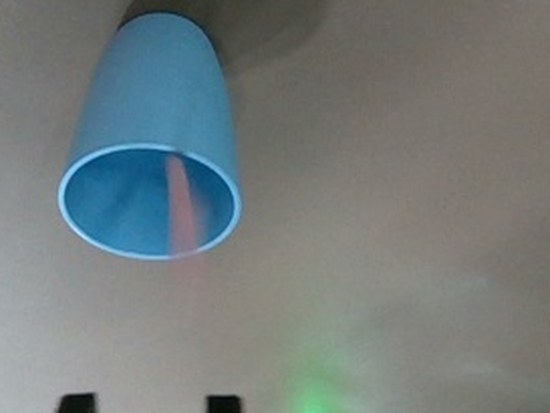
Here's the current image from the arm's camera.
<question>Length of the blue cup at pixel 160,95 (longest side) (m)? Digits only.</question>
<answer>0.111</answer>
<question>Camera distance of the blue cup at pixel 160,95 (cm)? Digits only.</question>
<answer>32.1</answer>
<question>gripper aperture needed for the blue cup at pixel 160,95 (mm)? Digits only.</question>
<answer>69</answer>
